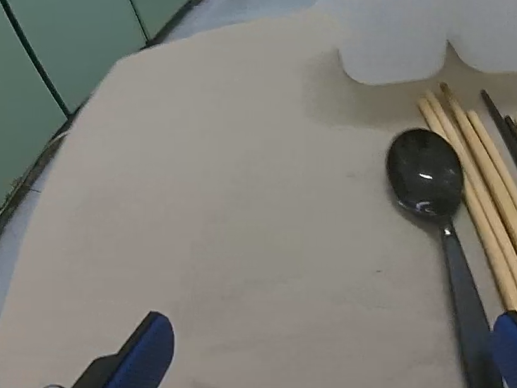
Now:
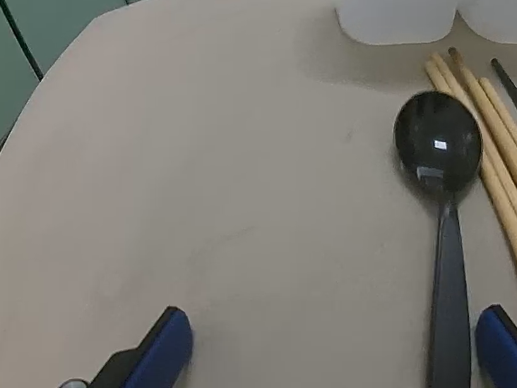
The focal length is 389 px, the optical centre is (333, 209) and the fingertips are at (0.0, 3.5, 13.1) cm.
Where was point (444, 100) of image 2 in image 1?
[428, 137]
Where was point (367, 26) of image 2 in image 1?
[367, 68]
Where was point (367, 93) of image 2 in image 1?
[365, 133]
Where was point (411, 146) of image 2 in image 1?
[401, 179]
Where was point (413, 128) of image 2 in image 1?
[402, 163]
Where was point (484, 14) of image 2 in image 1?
[473, 46]
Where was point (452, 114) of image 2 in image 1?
[436, 150]
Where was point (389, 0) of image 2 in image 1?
[383, 46]
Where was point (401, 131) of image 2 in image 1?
[391, 165]
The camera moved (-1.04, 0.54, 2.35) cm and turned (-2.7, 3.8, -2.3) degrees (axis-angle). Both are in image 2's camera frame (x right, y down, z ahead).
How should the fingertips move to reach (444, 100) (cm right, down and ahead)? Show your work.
In image 1: (428, 137)
Lens distortion: too large to triangulate
Estimated depth ~ 14.4 cm
Right of the camera ~ 4.4 cm
Down from the camera ~ -4.3 cm
From the fingertips = (right, down, depth) - fingertips = (4.4, -4.3, 14.4) - (0.0, 3.5, 13.1) = (4.4, -7.8, 1.3) cm
If I closed now, would that point be between the fingertips? no
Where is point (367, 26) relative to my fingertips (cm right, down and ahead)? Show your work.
In image 1: (367, 68)
Lens distortion: too large to triangulate
Estimated depth ~ 18.6 cm
Right of the camera ~ 1.8 cm
Down from the camera ~ -9.5 cm
From the fingertips = (right, down, depth) - fingertips = (1.8, -9.5, 18.6) - (0.0, 3.5, 13.1) = (1.8, -13.0, 5.5) cm
If I closed now, would that point be between the fingertips? no
